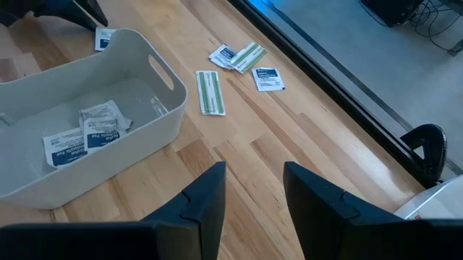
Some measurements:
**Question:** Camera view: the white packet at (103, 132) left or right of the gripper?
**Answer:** left

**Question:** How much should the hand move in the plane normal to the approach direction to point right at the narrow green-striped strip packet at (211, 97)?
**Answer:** 1.9 inches left; 0.9 inches down

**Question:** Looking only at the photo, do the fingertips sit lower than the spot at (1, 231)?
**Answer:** no

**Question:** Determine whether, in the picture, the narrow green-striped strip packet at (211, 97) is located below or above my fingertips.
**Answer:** above

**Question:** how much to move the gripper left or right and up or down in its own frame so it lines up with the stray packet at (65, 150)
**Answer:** 8.3 inches left; 2.4 inches down

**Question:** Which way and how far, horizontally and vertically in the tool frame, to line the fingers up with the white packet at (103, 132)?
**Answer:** 6.8 inches left; 1.9 inches down

